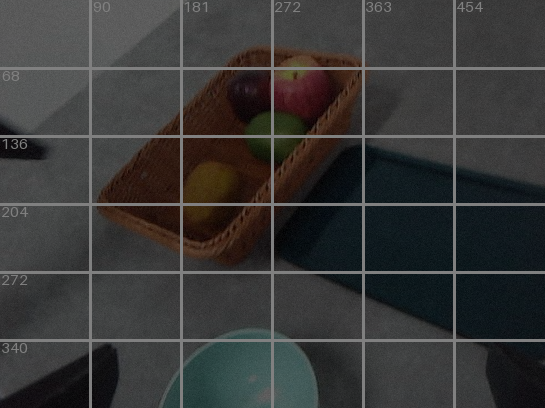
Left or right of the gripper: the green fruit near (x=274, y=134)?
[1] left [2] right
1
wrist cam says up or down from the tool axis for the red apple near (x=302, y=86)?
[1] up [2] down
1
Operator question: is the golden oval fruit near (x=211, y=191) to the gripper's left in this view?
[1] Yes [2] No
1
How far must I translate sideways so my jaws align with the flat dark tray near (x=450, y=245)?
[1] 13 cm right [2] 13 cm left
1
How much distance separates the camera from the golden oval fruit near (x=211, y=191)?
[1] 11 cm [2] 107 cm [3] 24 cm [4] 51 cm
4
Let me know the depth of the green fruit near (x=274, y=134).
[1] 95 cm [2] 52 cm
2
